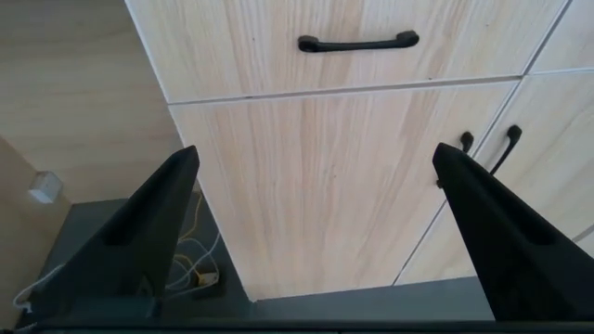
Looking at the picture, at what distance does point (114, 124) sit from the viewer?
38.74 inches

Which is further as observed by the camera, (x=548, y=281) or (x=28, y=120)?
(x=28, y=120)

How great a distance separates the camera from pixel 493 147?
593 mm

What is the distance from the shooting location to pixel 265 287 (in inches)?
39.81

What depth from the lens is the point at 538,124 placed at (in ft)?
1.83

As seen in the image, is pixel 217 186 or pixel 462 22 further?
pixel 217 186

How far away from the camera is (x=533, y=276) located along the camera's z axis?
0.233 feet

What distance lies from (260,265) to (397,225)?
1.313 feet

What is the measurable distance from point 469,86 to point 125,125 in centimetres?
98.5

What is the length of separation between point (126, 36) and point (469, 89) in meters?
0.79

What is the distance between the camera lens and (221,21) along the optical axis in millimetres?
309

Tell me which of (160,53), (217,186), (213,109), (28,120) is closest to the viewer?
(160,53)

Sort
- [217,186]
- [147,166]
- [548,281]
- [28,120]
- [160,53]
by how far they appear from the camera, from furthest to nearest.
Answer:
1. [147,166]
2. [28,120]
3. [217,186]
4. [160,53]
5. [548,281]

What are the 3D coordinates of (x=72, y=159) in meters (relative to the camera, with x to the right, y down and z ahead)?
(-0.799, -0.019, 1.077)

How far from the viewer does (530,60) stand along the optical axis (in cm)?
43.7

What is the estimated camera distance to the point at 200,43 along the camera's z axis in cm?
32.2

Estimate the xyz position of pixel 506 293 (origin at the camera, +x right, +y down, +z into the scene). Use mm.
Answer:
(58, 35, 82)

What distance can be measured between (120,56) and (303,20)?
0.69 m

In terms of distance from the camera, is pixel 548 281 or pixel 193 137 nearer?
pixel 548 281

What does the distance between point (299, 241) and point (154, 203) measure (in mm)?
733

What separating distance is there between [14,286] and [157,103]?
740 millimetres

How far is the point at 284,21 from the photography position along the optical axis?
1.050 feet

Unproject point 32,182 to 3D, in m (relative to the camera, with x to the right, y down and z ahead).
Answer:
(-0.920, 0.063, 1.048)
